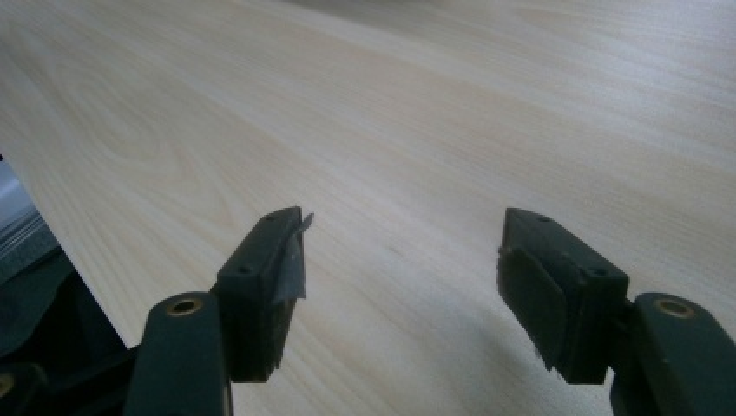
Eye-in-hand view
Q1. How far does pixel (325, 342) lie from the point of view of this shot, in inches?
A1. 5.4 in.

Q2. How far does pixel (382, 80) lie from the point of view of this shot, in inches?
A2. 8.1 in.

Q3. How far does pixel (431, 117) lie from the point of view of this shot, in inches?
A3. 7.2 in.

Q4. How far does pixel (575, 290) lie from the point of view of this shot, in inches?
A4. 2.6 in.

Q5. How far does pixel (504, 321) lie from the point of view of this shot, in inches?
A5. 5.0 in.

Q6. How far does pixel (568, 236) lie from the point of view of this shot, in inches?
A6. 3.1 in.

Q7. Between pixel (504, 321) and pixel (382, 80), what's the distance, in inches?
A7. 5.4 in.

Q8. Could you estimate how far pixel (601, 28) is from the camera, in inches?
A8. 7.5 in.

